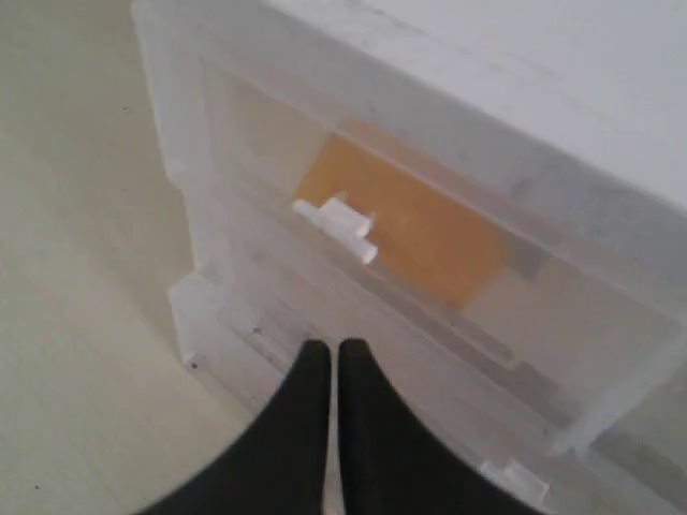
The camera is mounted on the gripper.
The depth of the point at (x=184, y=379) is 30.1 cm.
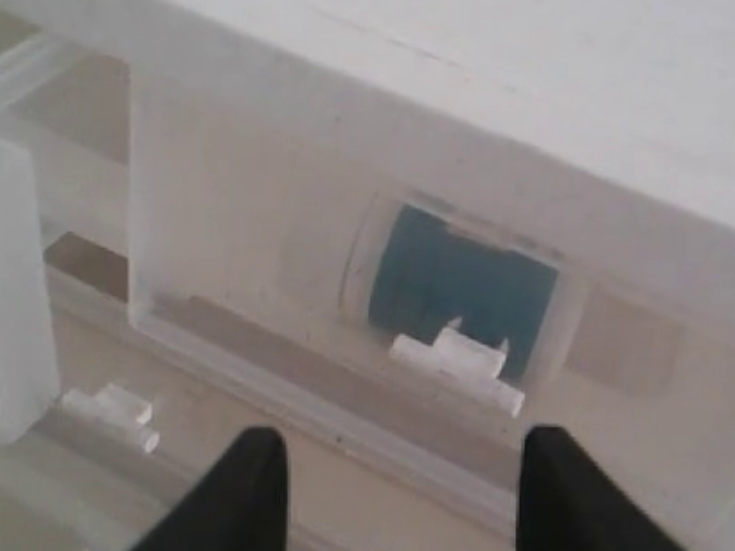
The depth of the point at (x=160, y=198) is 21.7 cm.
